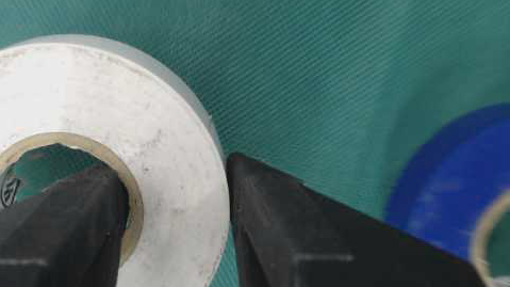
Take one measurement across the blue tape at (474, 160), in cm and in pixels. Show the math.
True span: about 2.3 cm
Opposite edges: (429, 142), (501, 195)
Span in pixels = sqrt((501 - 429)^2 + (195 - 142)^2) = 89 px
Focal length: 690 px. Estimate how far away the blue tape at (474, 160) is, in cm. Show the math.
Depth = focal length * true span / span in pixels = 690 * 2.3 / 89 = 17.8 cm
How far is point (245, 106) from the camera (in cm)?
19.1
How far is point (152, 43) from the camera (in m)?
0.186
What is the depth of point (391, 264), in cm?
8.9
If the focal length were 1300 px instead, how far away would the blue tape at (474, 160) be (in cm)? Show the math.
Depth = focal length * true span / span in pixels = 1300 * 2.3 / 89 = 33.6 cm
